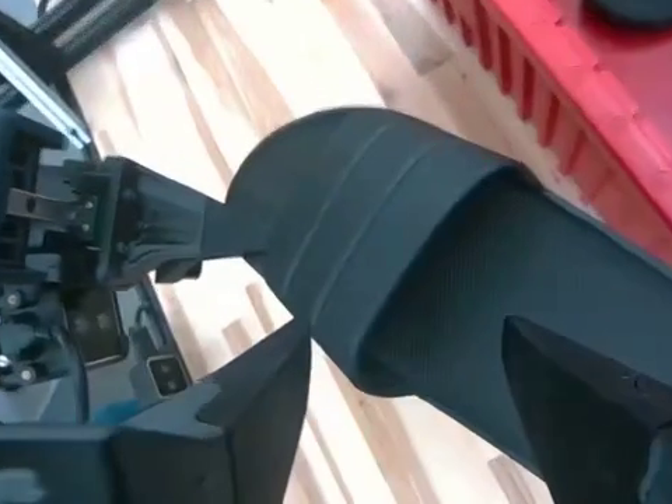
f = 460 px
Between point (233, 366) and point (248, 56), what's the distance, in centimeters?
Close to 52 cm.

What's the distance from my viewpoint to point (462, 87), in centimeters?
Point (462, 87) sits about 44 cm away.

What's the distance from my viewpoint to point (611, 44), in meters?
It's about 0.39 m away.

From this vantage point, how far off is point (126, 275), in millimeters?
223 mm from the camera.

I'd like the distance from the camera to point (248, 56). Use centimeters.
53 cm or so.

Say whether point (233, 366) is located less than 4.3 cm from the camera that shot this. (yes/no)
no

